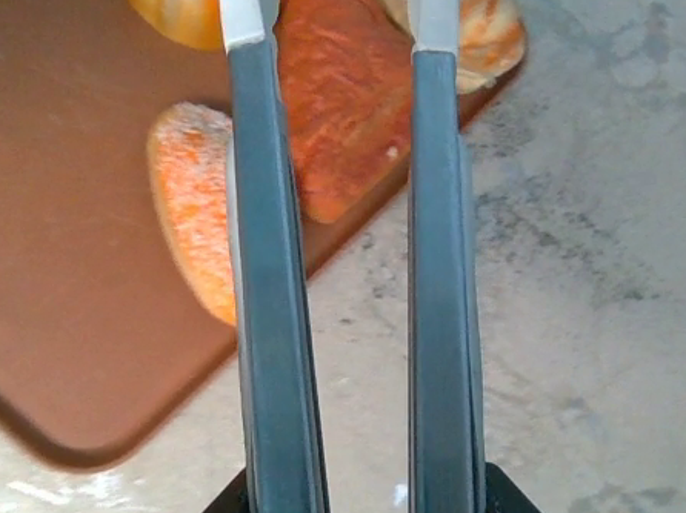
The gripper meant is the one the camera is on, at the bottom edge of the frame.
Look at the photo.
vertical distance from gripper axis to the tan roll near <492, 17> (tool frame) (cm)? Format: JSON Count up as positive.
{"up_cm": 5.2}
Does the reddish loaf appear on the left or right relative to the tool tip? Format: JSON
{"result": "left"}
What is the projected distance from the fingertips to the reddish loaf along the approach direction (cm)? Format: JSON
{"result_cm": 24.8}
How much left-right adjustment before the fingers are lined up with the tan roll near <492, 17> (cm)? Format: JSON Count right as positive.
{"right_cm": 6.9}
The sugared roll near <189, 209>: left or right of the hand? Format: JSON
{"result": "left"}
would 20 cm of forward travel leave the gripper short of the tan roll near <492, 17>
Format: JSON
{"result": true}
